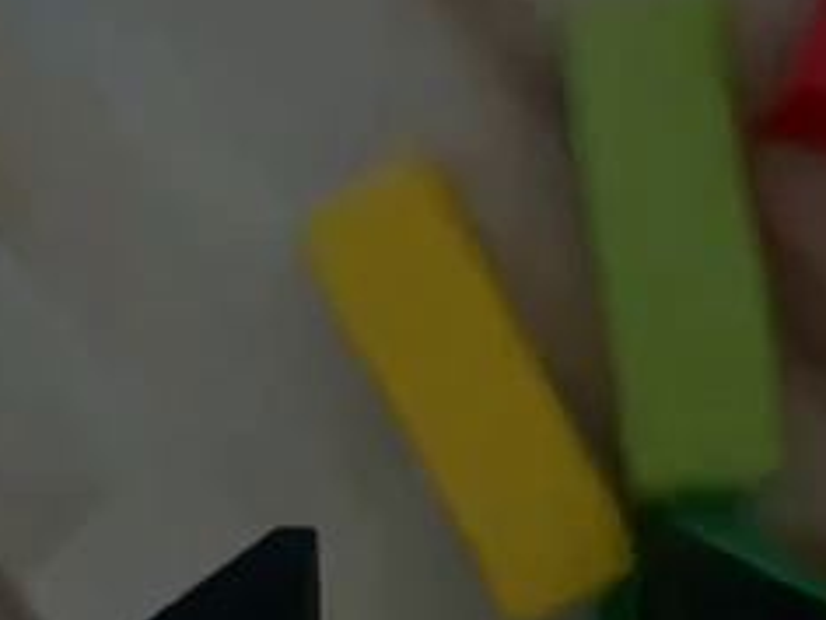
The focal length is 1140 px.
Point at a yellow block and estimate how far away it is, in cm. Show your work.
Position in the image: (467, 390)
Endpoints: (357, 183), (578, 601)
Apparent size = √((578 - 357)² + (601 - 183)²) = 473 px
Actual size ≈ 7.4 cm
Distance = focal length · actual size / apparent size = 1140 · 7.4 / 473 = 17.8 cm
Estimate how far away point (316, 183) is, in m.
0.193
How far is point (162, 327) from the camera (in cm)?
20.2
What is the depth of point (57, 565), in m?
0.213
